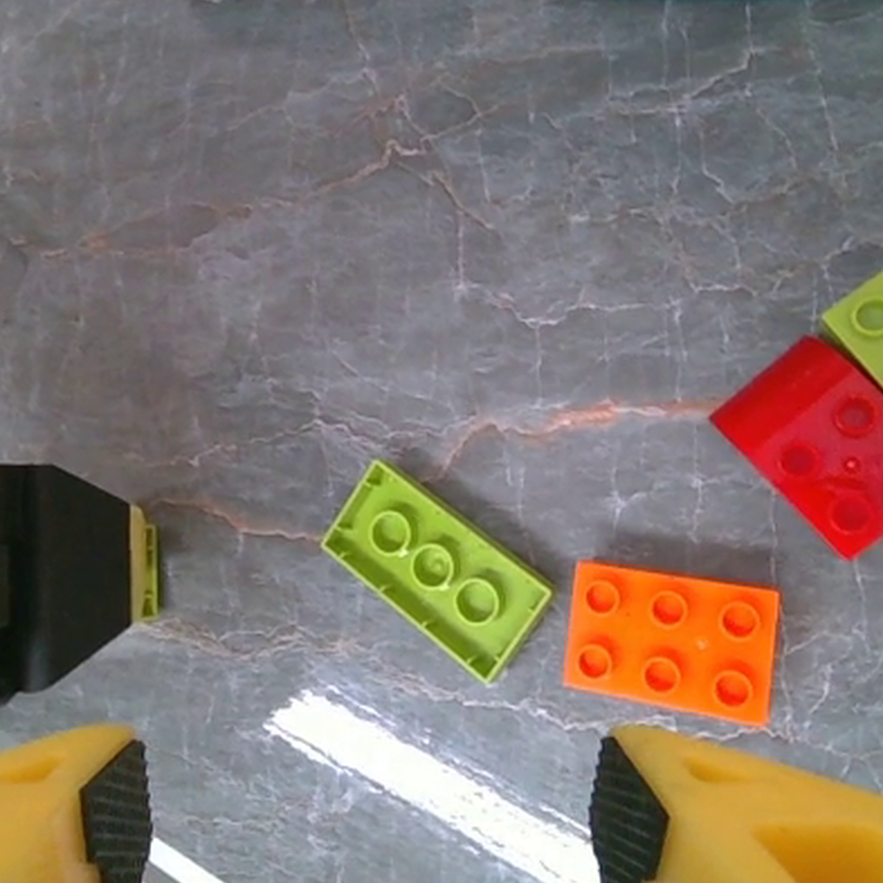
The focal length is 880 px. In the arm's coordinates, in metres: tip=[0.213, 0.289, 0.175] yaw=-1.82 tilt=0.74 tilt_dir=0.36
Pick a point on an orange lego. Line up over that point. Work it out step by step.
Orange lego: pixel (679, 643)
Going straight down, the gripper lands at: (629, 643)
Offset right in the image ~ 0.011 m
Offset up in the image ~ 0.001 m
Image right, in the arm's axes = (cos(yaw), sin(yaw)) = (cos(-1.82), sin(-1.82)) = (-0.247, -0.969)
Image up, in the arm's axes = (-sin(yaw), cos(yaw)) = (0.969, -0.247)
Move = offset right * image right + offset up * image up = 0.011 * (-0.247, -0.969) + 0.001 * (0.969, -0.247) = (-0.002, -0.011) m
Goal = tip + move = (0.213, 0.289) + (-0.002, -0.011) = (0.211, 0.278) m
Length of the move = sqrt((-0.002)**2 + (-0.011)**2) = 0.011 m
Lined up to begin with (within 0.02 m)? 0.011 < 0.02, so yes
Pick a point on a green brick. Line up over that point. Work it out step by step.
Green brick: pixel (430, 565)
Going straight down, the gripper lands at: (629, 643)
Offset right in the image ~ -0.058 m
Offset up in the image ~ 0.019 m
Image right, in the arm's axes = (cos(yaw), sin(yaw)) = (cos(-1.82), sin(-1.82)) = (-0.247, -0.969)
Image up, in the arm's axes = (-sin(yaw), cos(yaw)) = (0.969, -0.247)
Move = offset right * image right + offset up * image up = -0.058 * (-0.247, -0.969) + 0.019 * (0.969, -0.247) = (0.033, 0.052) m
Goal = tip + move = (0.213, 0.289) + (0.033, 0.052) = (0.246, 0.341) m
Length of the move = sqrt(0.033**2 + 0.052**2) = 0.062 m
Lined up to begin with (within 0.02 m)? 0.062 >= 0.02, so no
